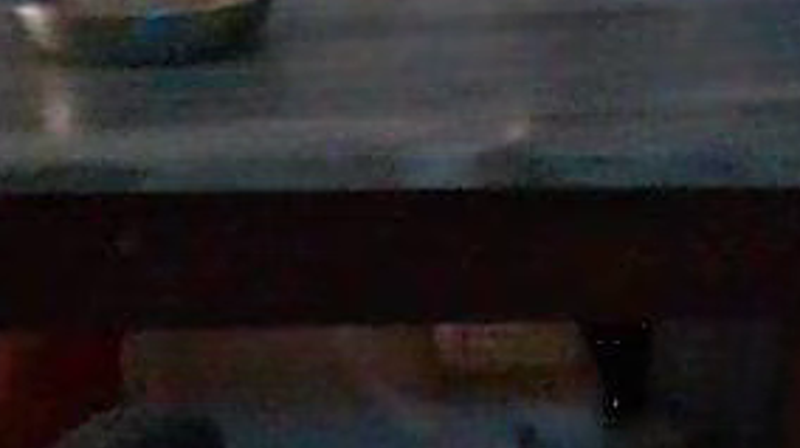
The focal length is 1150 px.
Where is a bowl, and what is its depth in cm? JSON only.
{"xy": [173, 15], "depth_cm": 49.9}
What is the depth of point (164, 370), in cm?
100.9
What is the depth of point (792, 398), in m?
0.555
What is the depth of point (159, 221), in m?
0.430
